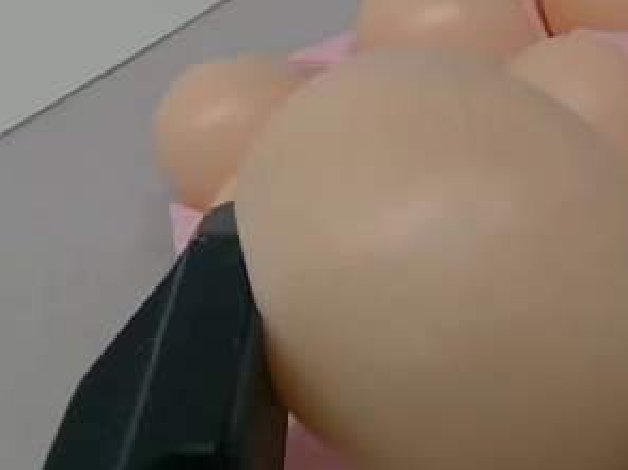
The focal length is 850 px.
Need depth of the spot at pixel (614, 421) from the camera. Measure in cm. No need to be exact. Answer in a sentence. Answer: Seen from the camera, the spot at pixel (614, 421) lies at a depth of 7 centimetres.
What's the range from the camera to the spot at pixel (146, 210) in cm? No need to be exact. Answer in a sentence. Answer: The spot at pixel (146, 210) lies at roughly 21 centimetres from the camera.
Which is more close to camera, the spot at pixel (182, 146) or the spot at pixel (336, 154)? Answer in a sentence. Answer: Between the spot at pixel (182, 146) and the spot at pixel (336, 154), the lens is nearest to the spot at pixel (336, 154).
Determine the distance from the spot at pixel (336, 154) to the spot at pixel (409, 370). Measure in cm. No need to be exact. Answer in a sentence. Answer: The 3D distance between the spot at pixel (336, 154) and the spot at pixel (409, 370) comes to 2 centimetres.
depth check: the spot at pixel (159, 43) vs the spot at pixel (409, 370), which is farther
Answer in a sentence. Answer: Between the spot at pixel (409, 370) and the spot at pixel (159, 43), the one that lies farther from the camera is the spot at pixel (159, 43).
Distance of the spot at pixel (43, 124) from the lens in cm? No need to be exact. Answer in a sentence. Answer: Seen from the camera, the spot at pixel (43, 124) lies at a depth of 24 centimetres.
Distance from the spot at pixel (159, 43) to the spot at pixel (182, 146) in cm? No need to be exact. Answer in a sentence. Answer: distance from the spot at pixel (182, 146) to the spot at pixel (159, 43) is roughly 11 centimetres
